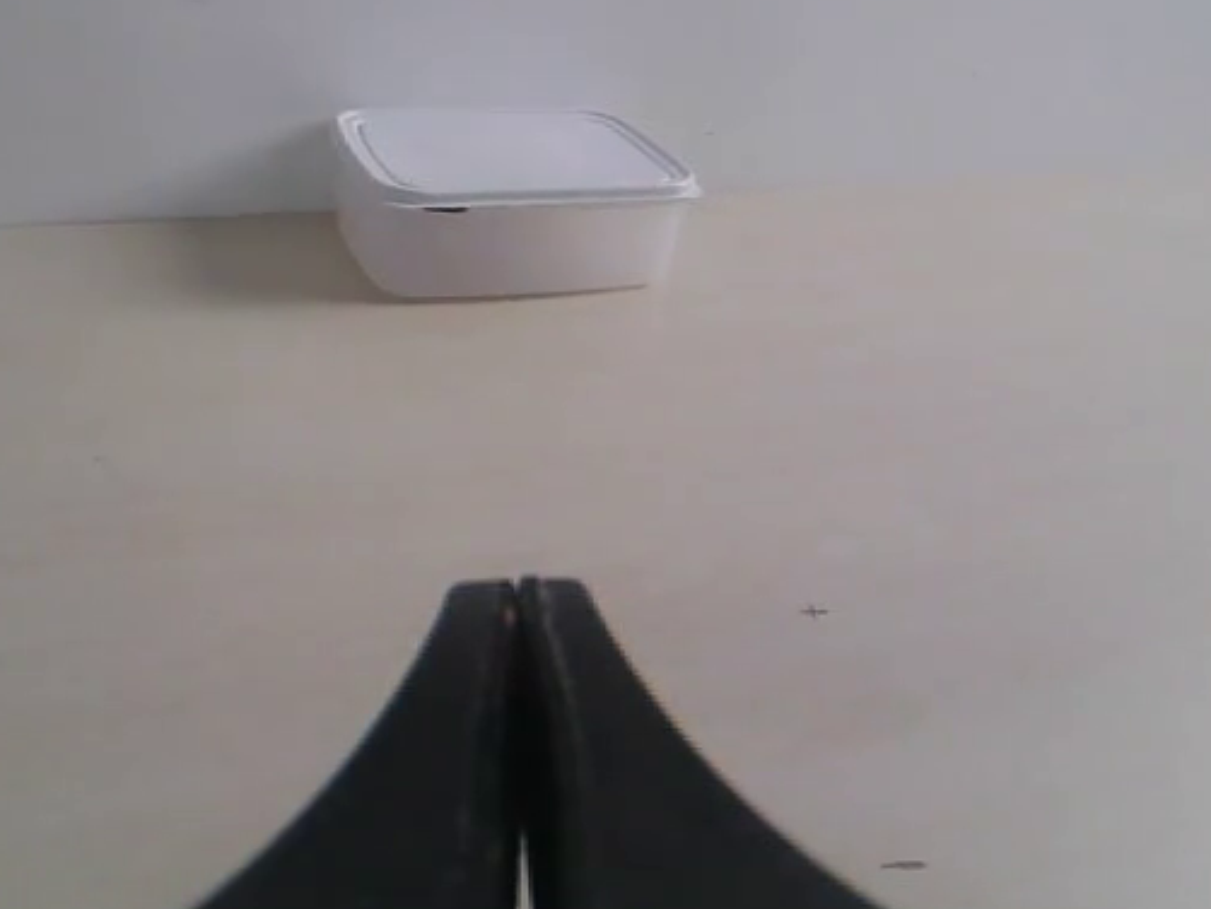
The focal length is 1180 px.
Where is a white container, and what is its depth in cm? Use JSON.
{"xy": [469, 201], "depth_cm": 58.6}
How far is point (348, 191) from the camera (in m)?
0.634
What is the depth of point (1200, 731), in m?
0.400
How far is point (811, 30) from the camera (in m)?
0.759
